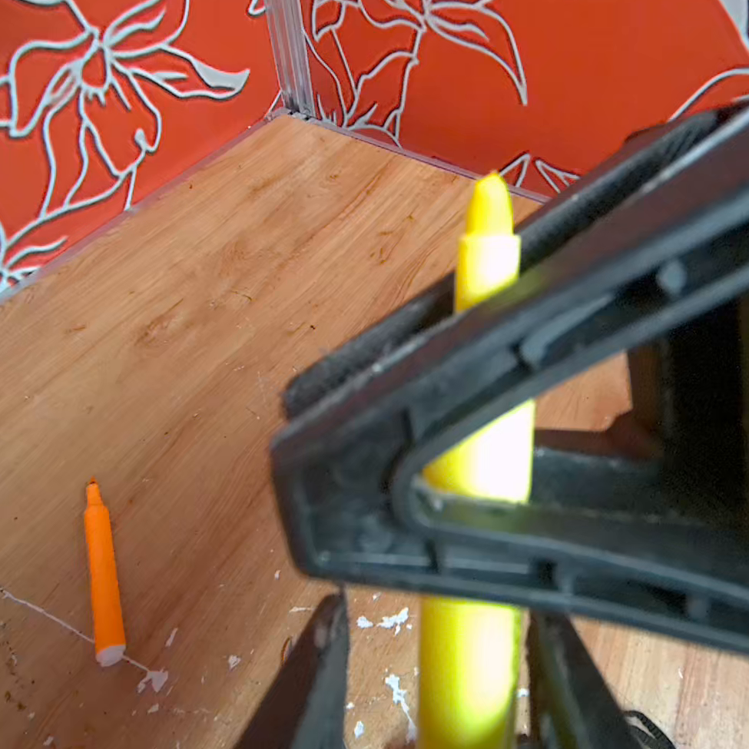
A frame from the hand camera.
- lens-to-orange pen near x=96, y=515 distance (inches): 14.1
- L/R of the orange pen near x=96, y=515 w.r.t. gripper: left
- distance from fingertips to the yellow pen near x=470, y=633 (inches): 0.7
